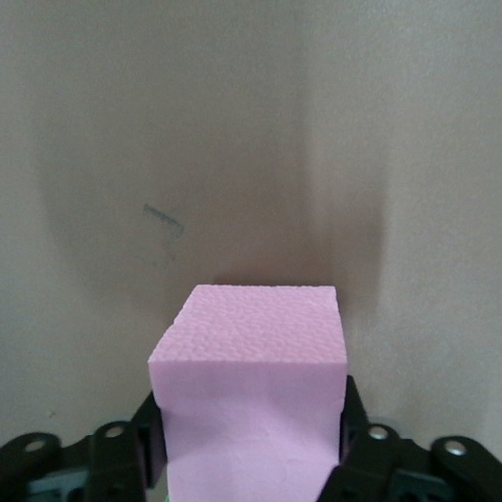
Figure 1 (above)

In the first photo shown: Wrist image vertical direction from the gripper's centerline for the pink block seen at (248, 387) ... up
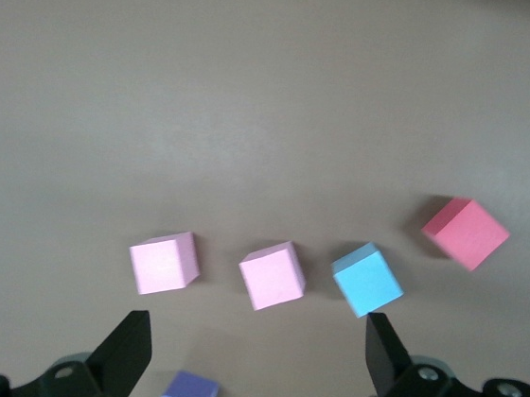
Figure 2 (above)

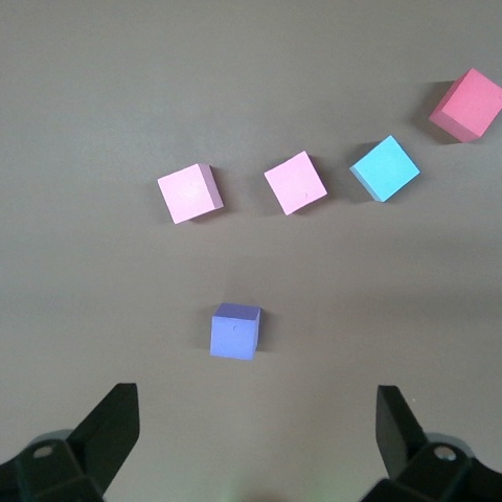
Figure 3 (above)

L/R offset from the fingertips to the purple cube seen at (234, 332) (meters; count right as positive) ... -0.056
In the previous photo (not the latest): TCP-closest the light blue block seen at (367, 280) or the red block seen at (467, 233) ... light blue block
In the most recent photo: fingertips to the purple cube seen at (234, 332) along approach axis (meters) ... 0.391
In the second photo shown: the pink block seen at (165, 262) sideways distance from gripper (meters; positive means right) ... -0.136
